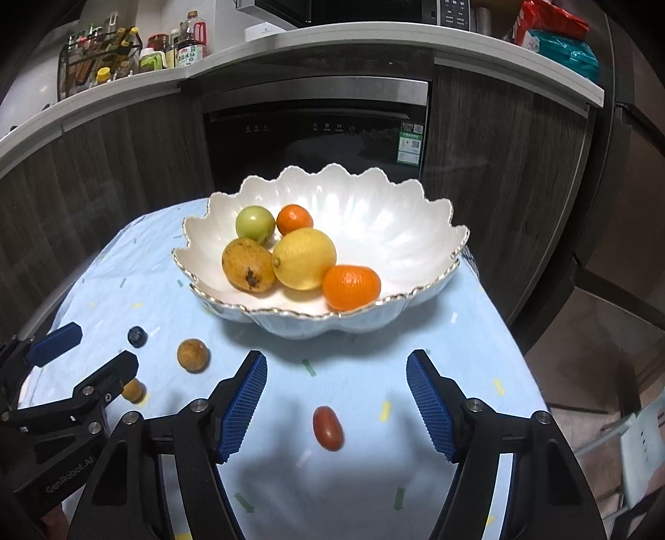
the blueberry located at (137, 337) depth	18.8 centimetres
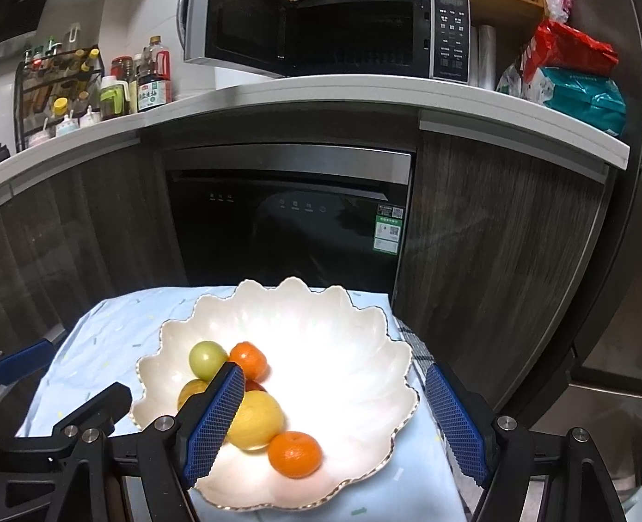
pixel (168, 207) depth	67.5 centimetres
